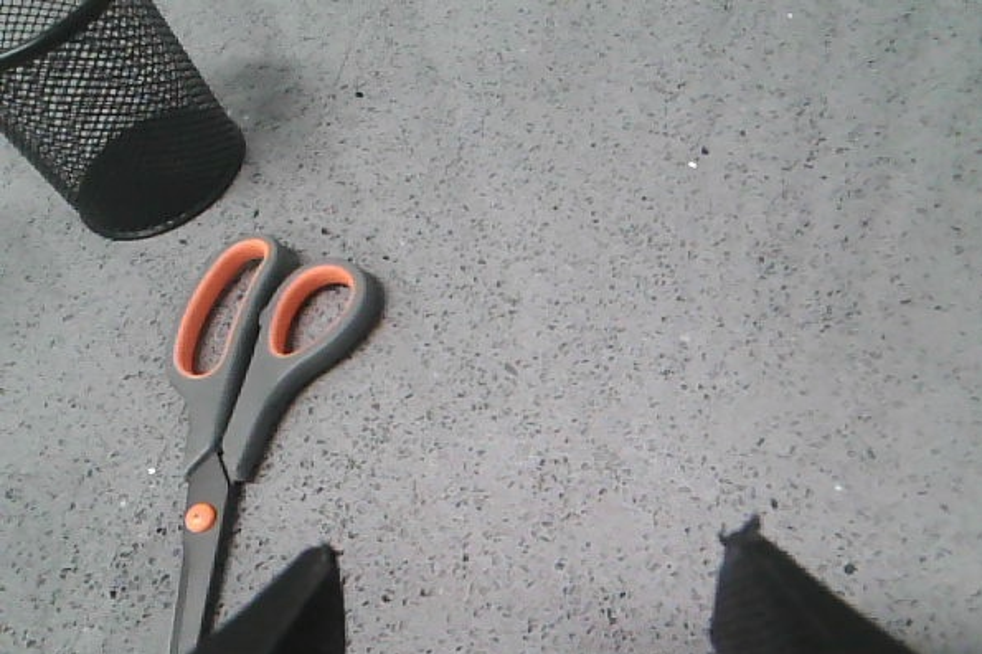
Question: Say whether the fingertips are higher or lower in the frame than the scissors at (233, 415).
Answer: lower

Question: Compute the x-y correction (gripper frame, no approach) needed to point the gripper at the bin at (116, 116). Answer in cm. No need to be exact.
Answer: 17 centimetres to the left, then 5 centimetres up

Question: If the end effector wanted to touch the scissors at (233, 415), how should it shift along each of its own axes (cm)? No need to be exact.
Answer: 11 centimetres to the left, then 4 centimetres down, then 17 centimetres forward

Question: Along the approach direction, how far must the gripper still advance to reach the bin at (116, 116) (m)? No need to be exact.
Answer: 0.25 metres

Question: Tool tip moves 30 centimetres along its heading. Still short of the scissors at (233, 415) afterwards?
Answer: no

